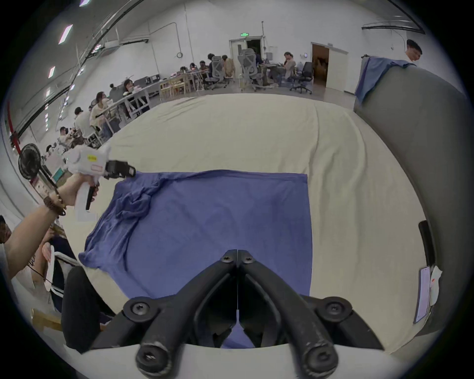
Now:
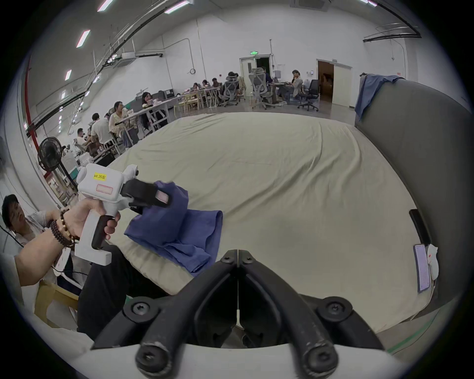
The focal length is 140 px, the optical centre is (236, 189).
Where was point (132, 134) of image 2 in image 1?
[114, 125]
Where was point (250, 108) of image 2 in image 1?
[239, 91]
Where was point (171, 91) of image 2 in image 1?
[157, 76]
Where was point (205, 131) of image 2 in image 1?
[180, 117]
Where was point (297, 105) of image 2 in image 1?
[289, 87]
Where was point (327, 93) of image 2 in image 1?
[321, 76]
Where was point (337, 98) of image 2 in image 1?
[332, 82]
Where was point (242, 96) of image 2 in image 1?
[231, 79]
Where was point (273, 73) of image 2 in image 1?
[264, 54]
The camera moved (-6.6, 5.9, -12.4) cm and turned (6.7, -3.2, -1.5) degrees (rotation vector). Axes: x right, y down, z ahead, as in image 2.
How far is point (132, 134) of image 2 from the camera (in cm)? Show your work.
Same point in image 1: (114, 125)
Lens distortion: too large to triangulate
Depth ≈ 208.2 cm
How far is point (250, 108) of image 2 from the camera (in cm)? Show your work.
Same point in image 1: (239, 91)
Lens distortion: too large to triangulate
Depth ≈ 374.8 cm
